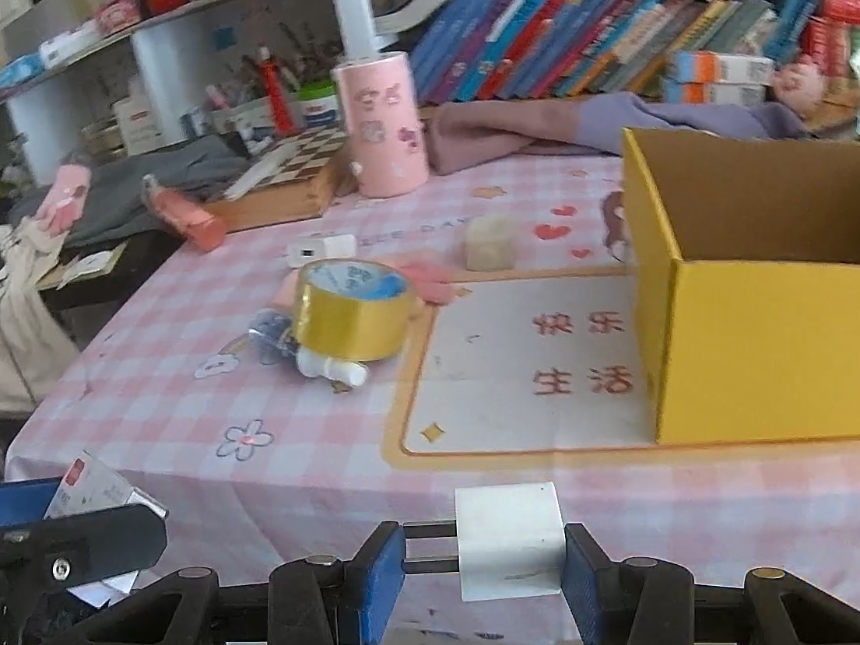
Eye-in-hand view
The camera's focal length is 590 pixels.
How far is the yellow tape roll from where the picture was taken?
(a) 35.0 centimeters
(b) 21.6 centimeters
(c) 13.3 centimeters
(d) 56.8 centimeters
a
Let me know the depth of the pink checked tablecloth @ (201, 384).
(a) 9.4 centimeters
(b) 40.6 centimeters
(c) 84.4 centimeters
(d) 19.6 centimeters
b
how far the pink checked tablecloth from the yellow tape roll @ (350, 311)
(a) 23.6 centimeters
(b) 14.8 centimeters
b
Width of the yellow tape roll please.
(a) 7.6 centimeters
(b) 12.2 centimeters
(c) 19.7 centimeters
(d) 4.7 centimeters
a
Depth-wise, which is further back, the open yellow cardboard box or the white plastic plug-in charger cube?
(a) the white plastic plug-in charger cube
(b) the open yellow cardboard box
b
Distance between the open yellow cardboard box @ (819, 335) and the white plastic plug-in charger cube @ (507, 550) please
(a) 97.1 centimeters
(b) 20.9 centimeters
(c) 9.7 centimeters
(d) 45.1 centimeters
b
